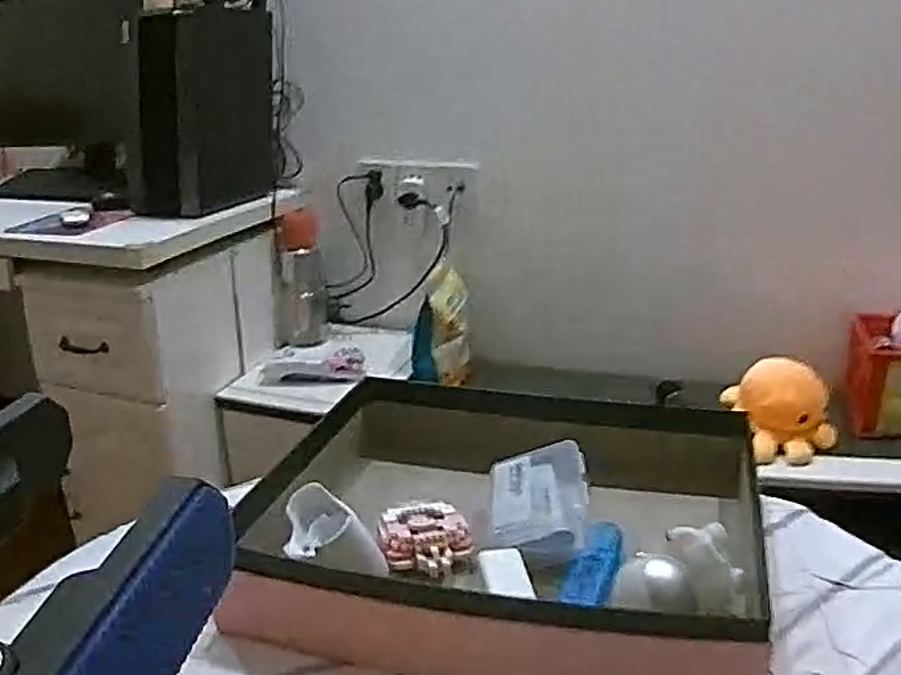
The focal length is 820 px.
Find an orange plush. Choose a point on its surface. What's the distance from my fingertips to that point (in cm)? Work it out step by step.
Where the fingertips would meet: pixel (575, 483), depth ≈ 12.9 cm
Orange plush: pixel (780, 398), depth ≈ 124.8 cm
Ahead = object depth − fingertip depth = 124.8 − 12.9 = 111.9 cm
Right of the fingertips ≈ 33.2 cm
Down from the fingertips ≈ 18.5 cm
Straight-line distance = √(ahead² + right² + down²) = √(111.9² + 33.2² + 18.5²) = 118.2 cm
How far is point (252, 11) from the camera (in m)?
1.418
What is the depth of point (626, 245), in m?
1.539
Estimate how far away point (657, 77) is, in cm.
146.3
